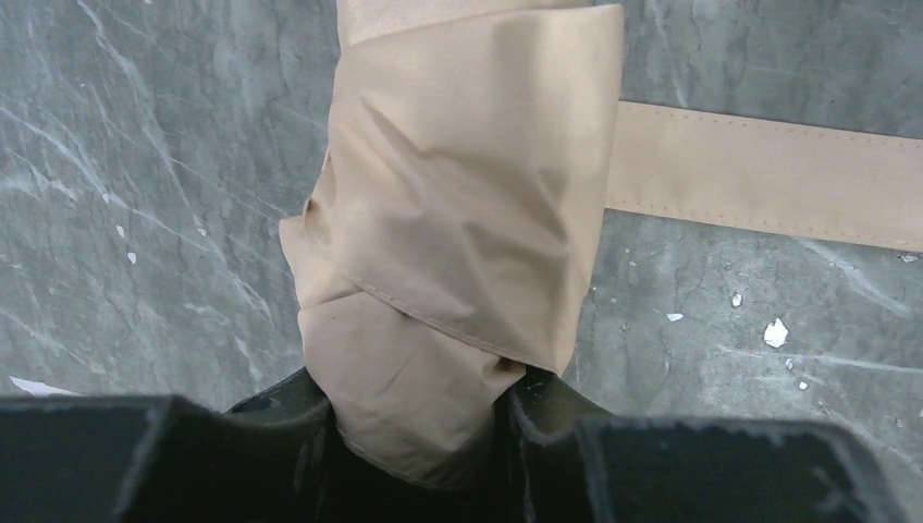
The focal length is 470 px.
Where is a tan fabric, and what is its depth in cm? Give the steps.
Location: (771, 177)
Opposite edges: (763, 231), (777, 122)
Size in the image = sqrt((777 - 763)**2 + (231 - 122)**2) = 110 px
True size ~ 3.0 cm
Distance = focal length * true size / size in the image = 470 * 3.0 / 110 = 12.8 cm
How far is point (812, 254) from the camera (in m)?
0.131
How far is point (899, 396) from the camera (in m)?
0.135
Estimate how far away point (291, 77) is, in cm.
15.1
